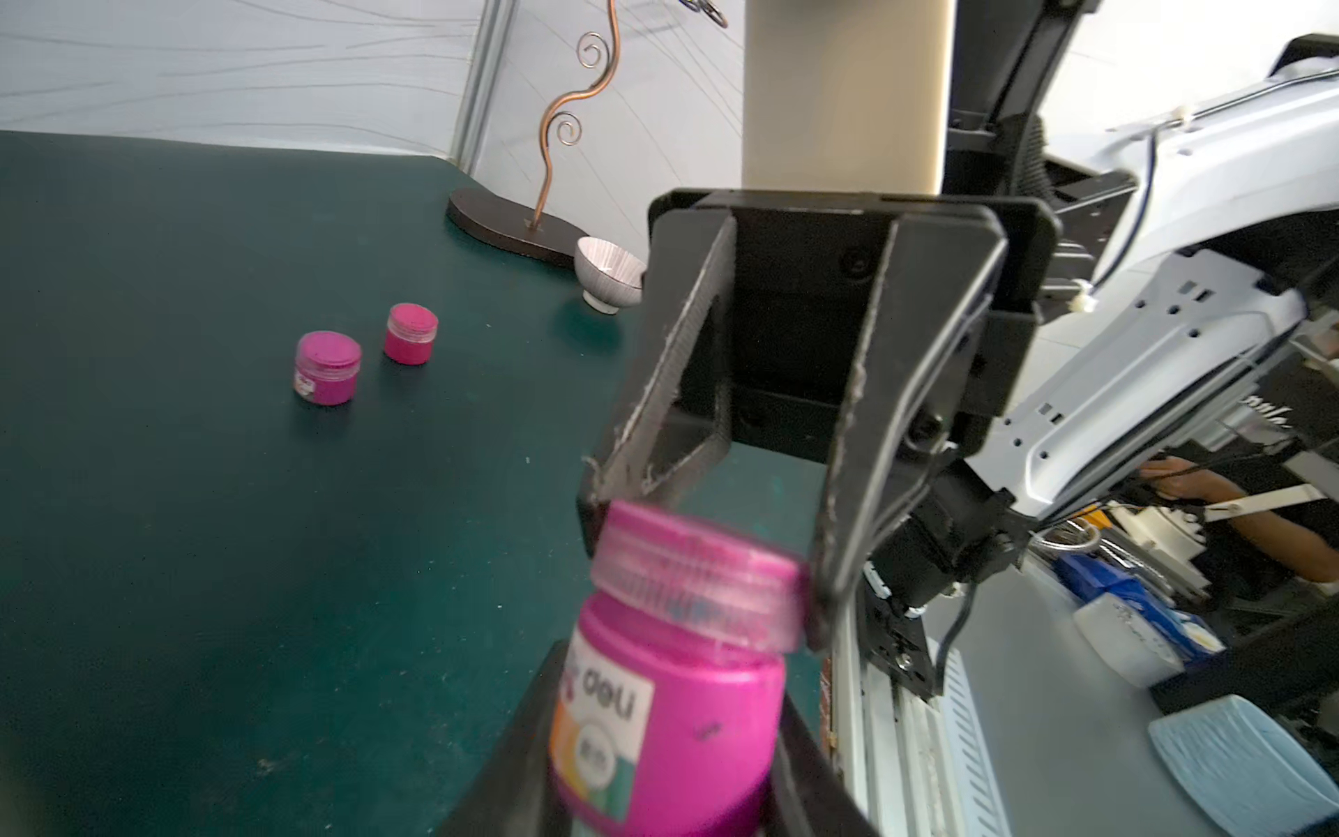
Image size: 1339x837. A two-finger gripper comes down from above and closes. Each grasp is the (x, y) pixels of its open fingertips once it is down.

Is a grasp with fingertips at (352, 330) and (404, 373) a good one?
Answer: No

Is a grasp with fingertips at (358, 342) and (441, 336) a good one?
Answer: Yes

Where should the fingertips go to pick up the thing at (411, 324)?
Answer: [[368, 335], [444, 355]]

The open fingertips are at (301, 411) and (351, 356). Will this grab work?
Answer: Yes

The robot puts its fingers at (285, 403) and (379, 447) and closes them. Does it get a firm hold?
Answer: No

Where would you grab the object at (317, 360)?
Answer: [[273, 374], [373, 387]]

